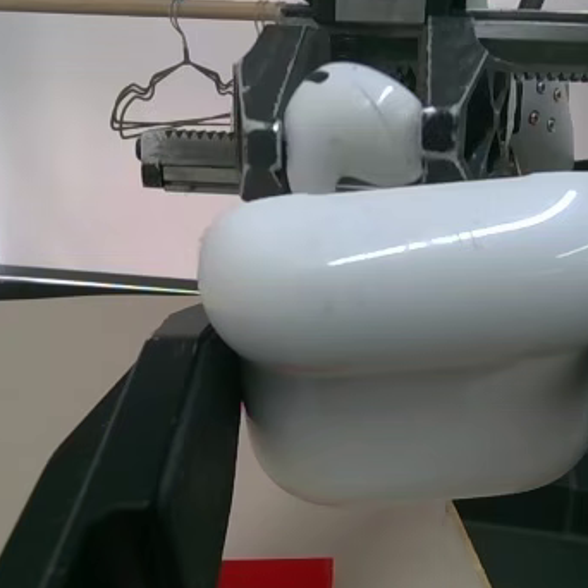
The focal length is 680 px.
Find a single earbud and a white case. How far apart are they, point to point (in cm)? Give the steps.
Single earbud: pixel (349, 128), depth ≈ 10.3 cm
White case: pixel (425, 330), depth ≈ 7.6 cm
Offset in the image plane ≈ 3.0 cm
Depth offset = 10.3 − 7.6 = 2.7 cm
Total distance = √(offset in the image plane² + depth offset²) = √(3.0² + 2.7²) = 4.0 cm
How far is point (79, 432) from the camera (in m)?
0.069
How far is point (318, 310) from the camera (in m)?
0.075
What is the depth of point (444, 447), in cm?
9.2
